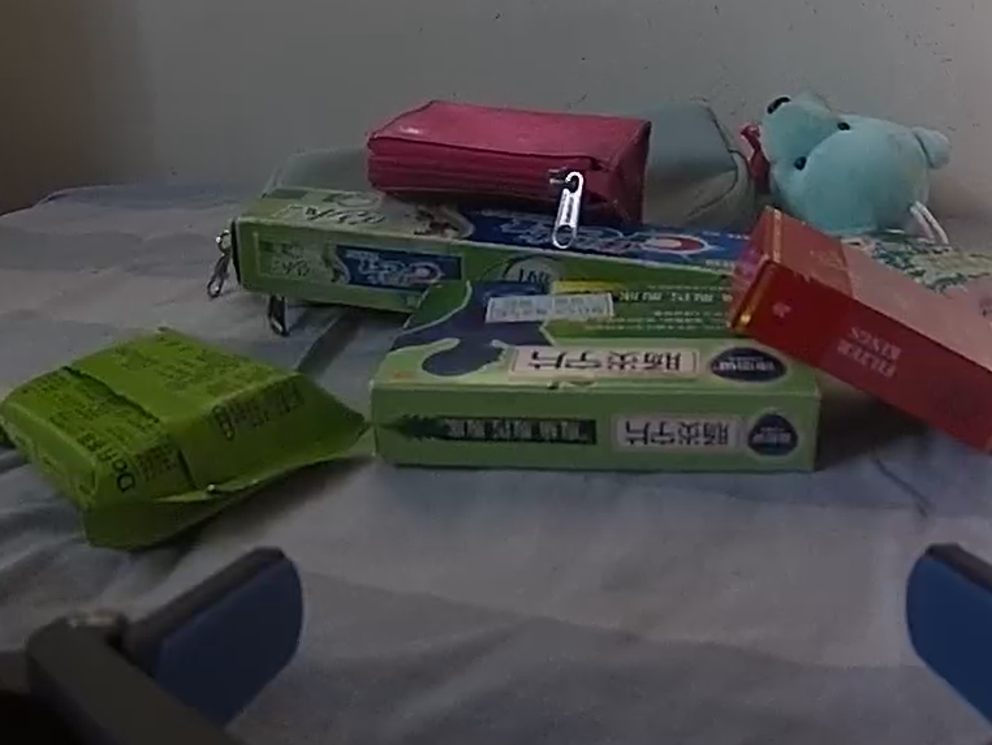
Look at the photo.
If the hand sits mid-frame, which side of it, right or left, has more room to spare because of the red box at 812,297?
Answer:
left
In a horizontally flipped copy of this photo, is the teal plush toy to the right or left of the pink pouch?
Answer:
left
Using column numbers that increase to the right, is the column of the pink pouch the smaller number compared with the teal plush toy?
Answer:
yes
